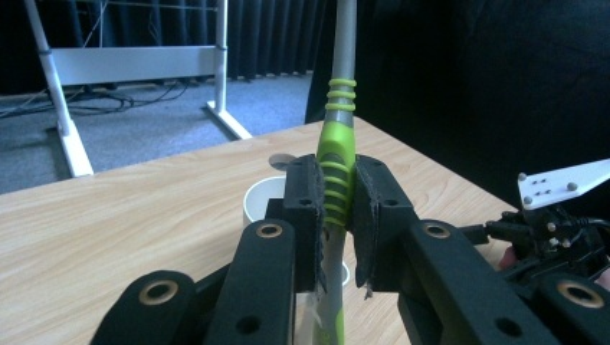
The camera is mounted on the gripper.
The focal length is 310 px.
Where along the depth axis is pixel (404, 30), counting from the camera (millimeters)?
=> Close to 1324 mm.
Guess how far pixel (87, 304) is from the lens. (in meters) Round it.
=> 0.25 m, roughly.
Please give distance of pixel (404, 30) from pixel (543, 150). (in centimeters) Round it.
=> The distance is about 71 cm.
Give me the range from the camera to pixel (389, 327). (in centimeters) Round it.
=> Maybe 28 cm.
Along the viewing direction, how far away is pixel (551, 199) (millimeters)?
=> Somewhere near 261 mm.
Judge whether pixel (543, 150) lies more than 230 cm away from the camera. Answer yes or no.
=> no
